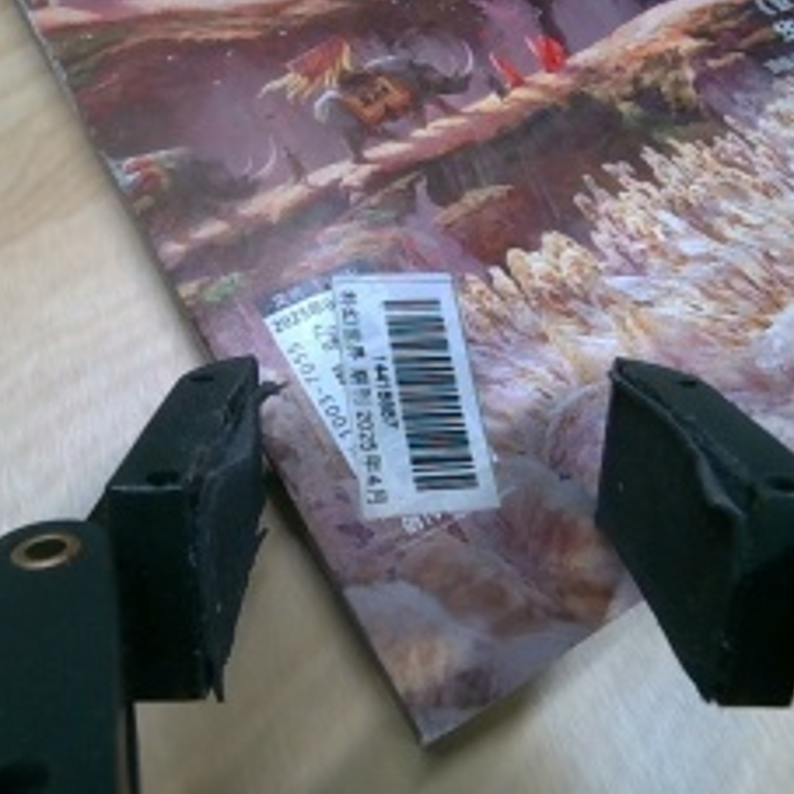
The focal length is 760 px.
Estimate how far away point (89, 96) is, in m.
0.138
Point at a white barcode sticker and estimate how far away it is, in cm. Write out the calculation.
Pixel: (417, 456)
Edges: (350, 400), (472, 386)
Size in pixels = √((472 − 350)² + (400 − 386)²) = 123 px
Physical size ≈ 1.7 cm
Depth = focal length × physical size / size in pixels = 760 × 1.7 / 123 = 10.5 cm
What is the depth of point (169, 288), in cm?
12.4
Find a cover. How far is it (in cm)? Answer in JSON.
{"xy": [505, 166], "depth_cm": 13.4}
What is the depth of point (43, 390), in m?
0.112
